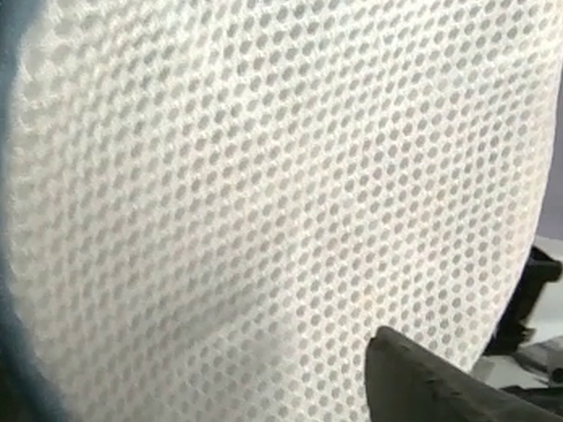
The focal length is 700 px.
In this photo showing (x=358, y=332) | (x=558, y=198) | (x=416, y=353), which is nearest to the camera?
(x=416, y=353)

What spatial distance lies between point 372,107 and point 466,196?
1.66 inches

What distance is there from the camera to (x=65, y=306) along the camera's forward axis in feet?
0.387

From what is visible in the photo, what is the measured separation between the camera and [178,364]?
13.8cm

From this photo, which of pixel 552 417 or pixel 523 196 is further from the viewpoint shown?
pixel 523 196

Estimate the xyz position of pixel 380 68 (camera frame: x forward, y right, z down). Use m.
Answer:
(0.154, 0.021, -0.030)

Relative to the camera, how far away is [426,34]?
0.159m

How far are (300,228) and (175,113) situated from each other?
0.040 meters

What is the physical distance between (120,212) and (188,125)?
2.0 cm

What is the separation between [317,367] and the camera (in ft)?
0.522

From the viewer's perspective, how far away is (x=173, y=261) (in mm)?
132

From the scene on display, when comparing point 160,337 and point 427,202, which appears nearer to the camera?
point 160,337

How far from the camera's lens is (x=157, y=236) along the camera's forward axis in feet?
0.421

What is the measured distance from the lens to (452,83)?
0.169m

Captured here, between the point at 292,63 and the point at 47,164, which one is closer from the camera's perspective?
the point at 47,164

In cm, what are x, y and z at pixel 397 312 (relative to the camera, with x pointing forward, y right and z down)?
(17.6, 2.8, 2.5)

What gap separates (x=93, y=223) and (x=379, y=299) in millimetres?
78

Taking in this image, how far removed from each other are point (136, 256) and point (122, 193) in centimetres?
1.2

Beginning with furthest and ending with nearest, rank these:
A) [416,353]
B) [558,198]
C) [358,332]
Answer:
[558,198] > [358,332] > [416,353]

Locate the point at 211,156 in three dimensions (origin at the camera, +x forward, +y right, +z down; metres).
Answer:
(0.132, -0.013, -0.010)

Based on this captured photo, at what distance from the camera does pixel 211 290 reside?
139mm

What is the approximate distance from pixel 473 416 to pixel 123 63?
2.97 inches

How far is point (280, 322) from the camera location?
0.496ft
